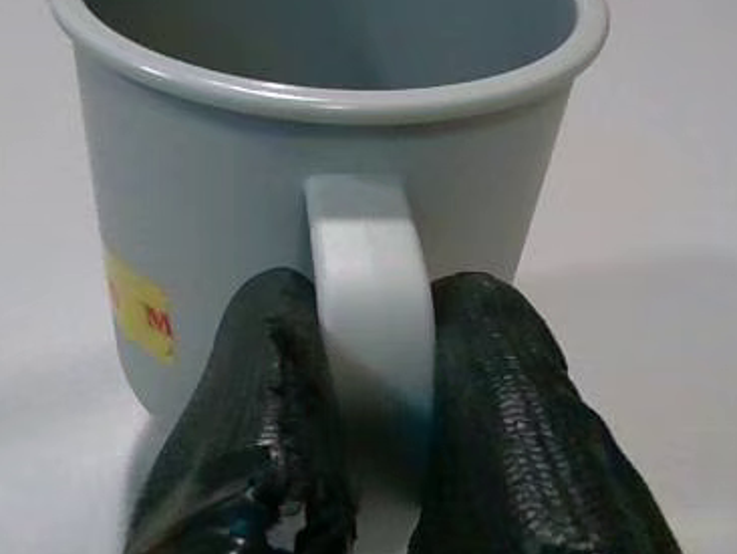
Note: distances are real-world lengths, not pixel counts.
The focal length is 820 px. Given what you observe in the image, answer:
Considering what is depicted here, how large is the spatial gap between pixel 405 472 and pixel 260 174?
0.039 metres

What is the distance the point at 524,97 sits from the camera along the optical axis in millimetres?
98

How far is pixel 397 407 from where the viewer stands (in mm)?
80

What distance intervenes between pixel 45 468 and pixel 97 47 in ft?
0.419

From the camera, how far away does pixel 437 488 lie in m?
0.072

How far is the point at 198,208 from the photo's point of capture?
0.352 feet

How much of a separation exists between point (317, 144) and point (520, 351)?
36 mm

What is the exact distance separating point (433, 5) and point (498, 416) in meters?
0.111

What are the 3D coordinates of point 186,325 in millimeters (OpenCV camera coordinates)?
(-29, 8, 129)

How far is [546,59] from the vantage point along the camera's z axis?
104mm

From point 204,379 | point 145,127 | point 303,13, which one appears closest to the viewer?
point 204,379

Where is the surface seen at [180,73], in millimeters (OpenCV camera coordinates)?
(-22, -24, 94)

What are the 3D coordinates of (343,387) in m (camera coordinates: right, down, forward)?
(-0.003, 0.011, 0.079)

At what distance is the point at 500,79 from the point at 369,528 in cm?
5.3

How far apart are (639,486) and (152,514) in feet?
0.126

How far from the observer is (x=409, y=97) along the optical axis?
9.1 cm

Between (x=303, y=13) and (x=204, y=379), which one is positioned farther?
(x=303, y=13)

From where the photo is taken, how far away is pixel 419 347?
8.0 centimetres

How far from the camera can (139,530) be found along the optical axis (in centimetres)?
6.5

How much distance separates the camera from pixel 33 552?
0.175m

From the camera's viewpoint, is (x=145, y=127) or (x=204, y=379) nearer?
(x=204, y=379)

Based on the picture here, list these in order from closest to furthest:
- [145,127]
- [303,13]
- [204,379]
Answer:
[204,379], [145,127], [303,13]
